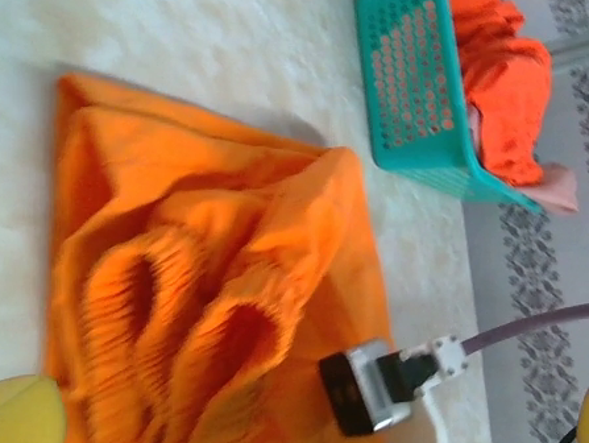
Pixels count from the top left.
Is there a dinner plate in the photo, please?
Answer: No, there is no dinner plate in view.
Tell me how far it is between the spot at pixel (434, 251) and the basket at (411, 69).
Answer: 23.3 cm.
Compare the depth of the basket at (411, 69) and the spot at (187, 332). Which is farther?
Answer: The basket.
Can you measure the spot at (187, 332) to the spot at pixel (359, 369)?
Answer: 8.0 cm.
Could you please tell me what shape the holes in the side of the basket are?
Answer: Small and round
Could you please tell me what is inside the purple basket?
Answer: The basket is teal green, not purple; it holds cloth items.
